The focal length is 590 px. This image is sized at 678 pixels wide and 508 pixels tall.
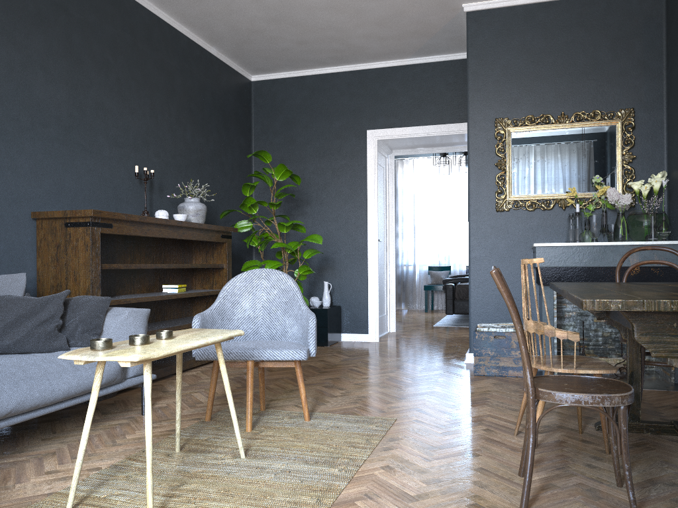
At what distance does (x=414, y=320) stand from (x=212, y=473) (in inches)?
258

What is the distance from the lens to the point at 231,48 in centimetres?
586

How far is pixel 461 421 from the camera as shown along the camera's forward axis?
3.09 m

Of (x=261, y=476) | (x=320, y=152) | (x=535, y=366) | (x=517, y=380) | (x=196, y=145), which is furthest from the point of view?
(x=320, y=152)

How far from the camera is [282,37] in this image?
18.3ft

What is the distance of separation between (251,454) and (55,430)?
1.13 m

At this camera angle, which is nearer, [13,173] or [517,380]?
[13,173]

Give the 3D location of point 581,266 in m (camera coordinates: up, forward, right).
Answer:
(-0.02, 4.12, 1.70)

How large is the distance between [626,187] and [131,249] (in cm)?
388

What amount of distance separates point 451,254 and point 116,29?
7.35m

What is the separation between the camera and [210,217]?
5.79m

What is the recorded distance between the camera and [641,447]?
8.60ft

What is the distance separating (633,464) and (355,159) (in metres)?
4.55

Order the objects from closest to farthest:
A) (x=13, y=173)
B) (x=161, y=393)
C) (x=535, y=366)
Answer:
(x=535, y=366) → (x=13, y=173) → (x=161, y=393)

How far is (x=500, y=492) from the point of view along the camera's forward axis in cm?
212

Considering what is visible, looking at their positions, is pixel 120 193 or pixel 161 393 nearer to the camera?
pixel 161 393

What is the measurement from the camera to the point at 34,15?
3.68 m

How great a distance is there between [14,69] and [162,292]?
195 cm

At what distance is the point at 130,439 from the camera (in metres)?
2.80

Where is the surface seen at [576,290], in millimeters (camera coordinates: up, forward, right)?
(-101, 2218, 897)

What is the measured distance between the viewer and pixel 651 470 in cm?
233

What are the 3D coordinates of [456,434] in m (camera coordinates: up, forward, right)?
(-0.83, 2.85, 0.57)
